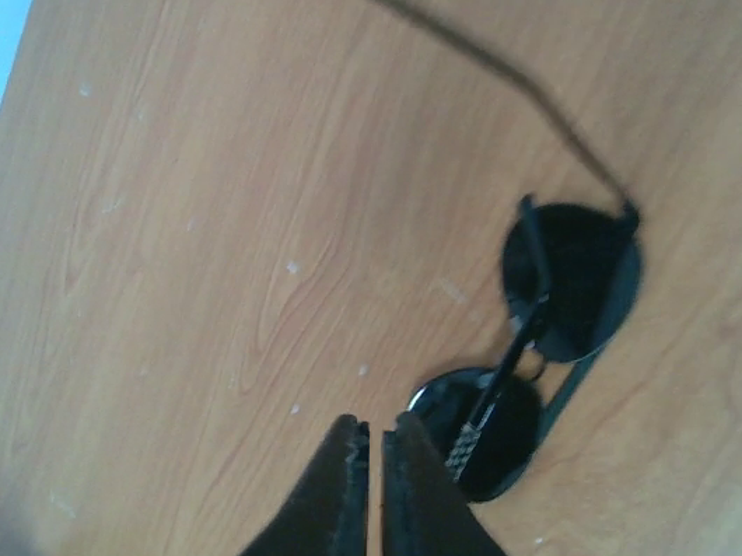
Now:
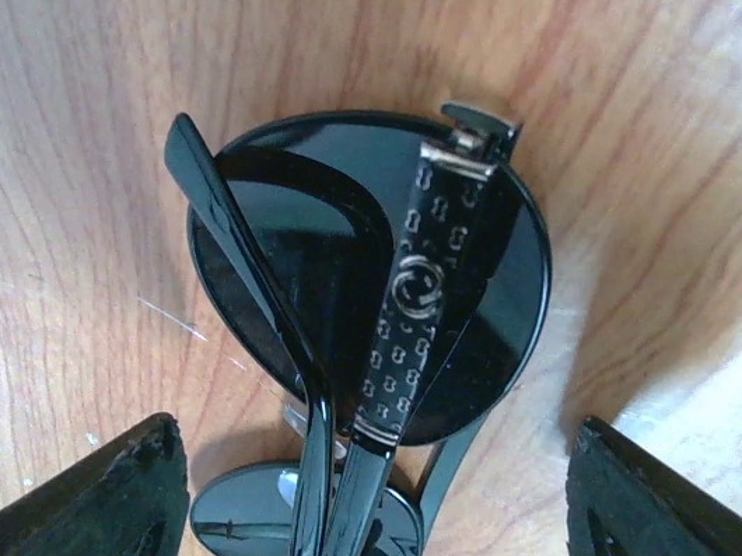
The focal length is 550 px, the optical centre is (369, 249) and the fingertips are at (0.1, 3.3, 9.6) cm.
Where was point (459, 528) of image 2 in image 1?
[563, 436]
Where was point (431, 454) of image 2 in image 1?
[566, 378]
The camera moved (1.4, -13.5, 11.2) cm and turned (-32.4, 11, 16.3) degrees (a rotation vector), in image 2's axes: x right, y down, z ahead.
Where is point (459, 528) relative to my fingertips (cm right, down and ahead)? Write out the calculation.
In image 1: (563, 436)
Lens distortion: small
With the camera's turn undone = (563, 436) rotated by (32.4, -11, -16.3) degrees = (447, 73)
Disparity in y = 73 − 528 = -455 px
Pixels from centre = 73 − 249 = -176 px
Depth = (focal length × move down − pixels from centre × move ahead) / disparity = (550 × (-13.5) − (-176) × 11.2) / (-455) = (-7425 − (-1971.2)) / (-455) = -5453.8 / (-455) = 12.0 cm
Right of the camera = (x − centre x) × depth / focal length = (459 − 369) × 12.0 / 550 = 2.0 cm
Down from the camera = (y − centre y) × depth / focal length = (528 − 249) × 12.0 / 550 = 6.1 cm
Offset = (right, down, depth) − fingertips = (2.0, 6.1, 12.0) − (0.1, 3.3, 9.6) = (1.9, 2.8, 2.4) cm
Would closing now pinch that exact spot? no
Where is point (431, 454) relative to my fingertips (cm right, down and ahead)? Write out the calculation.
In image 1: (566, 378)
Lens distortion: small
With the camera's turn undone = (566, 378) rotated by (32.4, -11, -16.3) degrees = (442, 15)
Disparity in y = 15 − 454 = -439 px
Pixels from centre = 15 − 249 = -234 px
Depth = (focal length × move down − pixels from centre × move ahead) / disparity = (550 × (-13.5) − (-234) × 11.2) / (-439) = (-7425 − (-2620.8)) / (-439) = -4804.2 / (-439) = 10.9 cm
Right of the camera = (x − centre x) × depth / focal length = (431 − 369) × 10.9 / 550 = 1.2 cm
Down from the camera = (y − centre y) × depth / focal length = (454 − 249) × 10.9 / 550 = 4.1 cm
Offset = (right, down, depth) − fingertips = (1.2, 4.1, 10.9) − (0.1, 3.3, 9.6) = (1.1, 0.8, 1.3) cm
Would closing now pinch that exact spot? maybe
